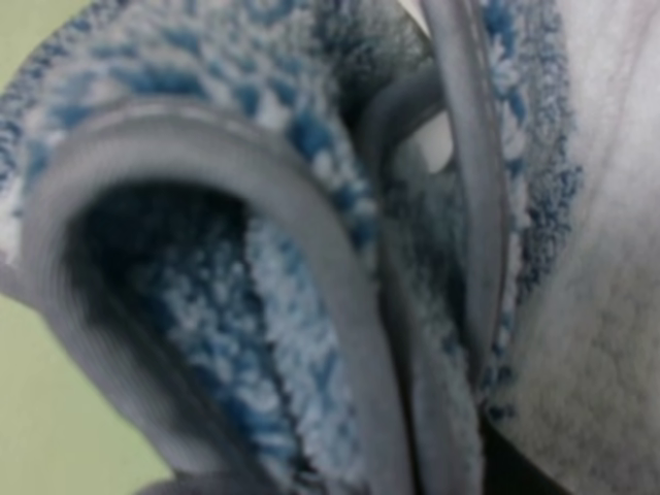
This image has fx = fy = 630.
Prompt: Estimate depth: the spot at pixel [35, 462].
Response: Roughly 20.1 cm

Prompt: How far does the spot at pixel [122, 459] sit from the spot at pixel [35, 462]?
Response: Roughly 2.7 cm

Prompt: Tell me the distance between the camera and the spot at pixel [79, 457].
Response: Roughly 20.1 cm

Prompt: Depth estimate for the spot at pixel [25, 424], please.
Response: Roughly 20.1 cm

